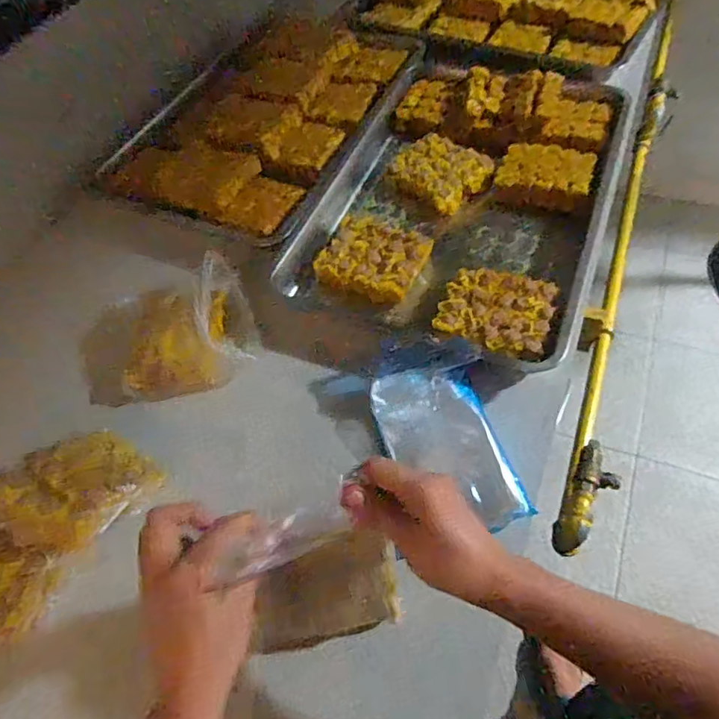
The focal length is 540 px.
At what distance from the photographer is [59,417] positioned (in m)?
0.833

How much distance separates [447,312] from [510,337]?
0.273 ft

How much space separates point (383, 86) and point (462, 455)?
731mm

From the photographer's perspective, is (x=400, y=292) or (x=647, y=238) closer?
(x=400, y=292)

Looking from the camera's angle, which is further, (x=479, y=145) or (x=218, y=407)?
(x=479, y=145)

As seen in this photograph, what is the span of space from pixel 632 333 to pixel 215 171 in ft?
5.276

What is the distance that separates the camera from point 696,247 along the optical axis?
2005 millimetres

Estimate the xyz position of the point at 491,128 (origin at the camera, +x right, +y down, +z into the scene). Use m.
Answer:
(0.216, -0.378, 0.877)

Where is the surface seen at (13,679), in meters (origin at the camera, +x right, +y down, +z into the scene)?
(-0.337, 0.311, 0.524)

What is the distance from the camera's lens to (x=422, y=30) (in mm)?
1089

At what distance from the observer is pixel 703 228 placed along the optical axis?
1.951 metres

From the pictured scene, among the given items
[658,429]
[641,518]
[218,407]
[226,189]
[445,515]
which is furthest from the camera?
[658,429]

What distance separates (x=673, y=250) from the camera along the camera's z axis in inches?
82.08

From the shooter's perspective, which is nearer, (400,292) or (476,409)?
(476,409)

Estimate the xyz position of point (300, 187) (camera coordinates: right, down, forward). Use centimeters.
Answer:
(-9.3, -27.0, 84.2)

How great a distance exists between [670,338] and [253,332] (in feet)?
5.205

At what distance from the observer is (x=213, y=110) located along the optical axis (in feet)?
3.046

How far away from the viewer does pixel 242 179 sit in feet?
2.781

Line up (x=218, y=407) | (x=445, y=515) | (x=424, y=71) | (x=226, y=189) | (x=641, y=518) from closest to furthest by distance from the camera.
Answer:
(x=445, y=515) → (x=218, y=407) → (x=226, y=189) → (x=424, y=71) → (x=641, y=518)

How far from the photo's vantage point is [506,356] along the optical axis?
2.070 ft

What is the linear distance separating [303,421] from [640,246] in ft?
6.608

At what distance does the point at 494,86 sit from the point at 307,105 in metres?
0.325

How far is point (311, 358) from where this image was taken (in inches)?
27.21
